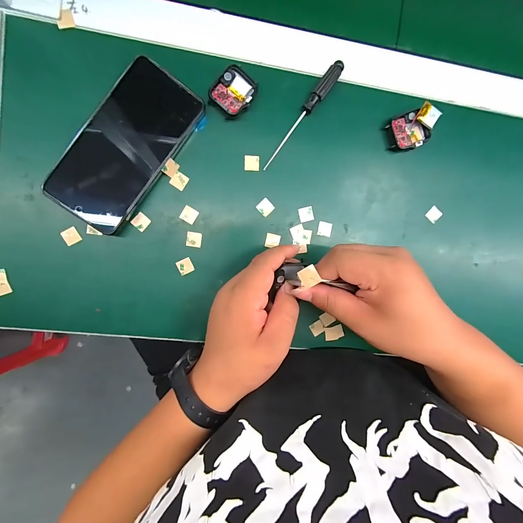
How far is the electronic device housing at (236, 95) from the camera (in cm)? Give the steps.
Edges: (248, 75), (219, 108)
Real size across the view ≈ 4.5 cm
Size in the image = √((248 - 219)² + (108 - 75)²) = 44 px
Focal length ≈ 260 px
Depth = focal length · real size / size in the image = 260 · 4.5 / 44 = 26.6 cm
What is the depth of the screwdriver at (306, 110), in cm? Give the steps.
Edges: (342, 62), (263, 168)
Real size across the view ≈ 13.9 cm
Size in the image = √((342 - 263)² + (168 - 62)²) = 132 px
Depth = focal length · real size / size in the image = 260 · 13.9 / 132 = 27.4 cm
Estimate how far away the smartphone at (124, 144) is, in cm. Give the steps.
Edges: (174, 77), (74, 215)
Real size across the view ≈ 16.6 cm
Size in the image = √((174 - 74)² + (215 - 77)²) = 170 px
Depth = focal length · real size / size in the image = 260 · 16.6 / 170 = 25.4 cm
